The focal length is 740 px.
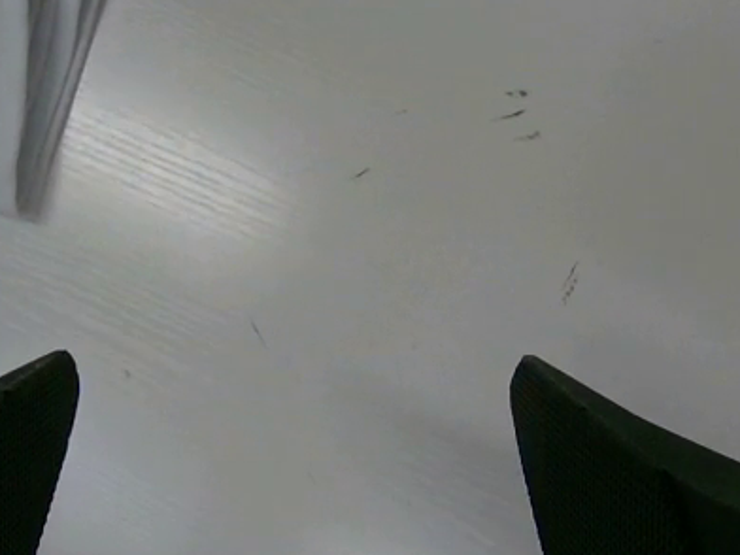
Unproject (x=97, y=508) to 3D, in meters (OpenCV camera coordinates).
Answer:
(-0.143, 0.121, 0.380)

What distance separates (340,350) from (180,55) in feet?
0.569

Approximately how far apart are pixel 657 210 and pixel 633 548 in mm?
310

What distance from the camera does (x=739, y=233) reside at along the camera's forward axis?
375 mm

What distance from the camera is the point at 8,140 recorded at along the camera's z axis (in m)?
0.376

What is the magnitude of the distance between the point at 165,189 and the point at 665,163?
0.253 meters

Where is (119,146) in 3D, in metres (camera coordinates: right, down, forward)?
(-0.131, -0.069, 0.378)

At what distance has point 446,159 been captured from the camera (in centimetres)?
37.7

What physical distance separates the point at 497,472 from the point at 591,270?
0.366ft

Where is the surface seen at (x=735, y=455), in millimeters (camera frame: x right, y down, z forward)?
(180, 88, 376)

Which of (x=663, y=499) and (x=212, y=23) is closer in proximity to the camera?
(x=663, y=499)

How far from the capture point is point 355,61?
1.238 feet

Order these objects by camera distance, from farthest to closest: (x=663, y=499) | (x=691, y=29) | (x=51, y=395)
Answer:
1. (x=691, y=29)
2. (x=51, y=395)
3. (x=663, y=499)

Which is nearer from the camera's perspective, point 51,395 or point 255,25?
point 51,395

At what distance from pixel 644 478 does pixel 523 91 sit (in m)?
0.312

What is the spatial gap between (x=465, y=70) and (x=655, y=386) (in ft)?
0.602

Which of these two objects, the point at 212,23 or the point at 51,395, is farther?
the point at 212,23

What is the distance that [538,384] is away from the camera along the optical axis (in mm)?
133

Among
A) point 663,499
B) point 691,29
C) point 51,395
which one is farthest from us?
point 691,29

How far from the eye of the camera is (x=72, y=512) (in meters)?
0.380

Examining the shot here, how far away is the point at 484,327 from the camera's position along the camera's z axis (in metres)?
0.377

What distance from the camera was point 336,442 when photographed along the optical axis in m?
0.378

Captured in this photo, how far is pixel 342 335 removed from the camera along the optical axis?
378 millimetres
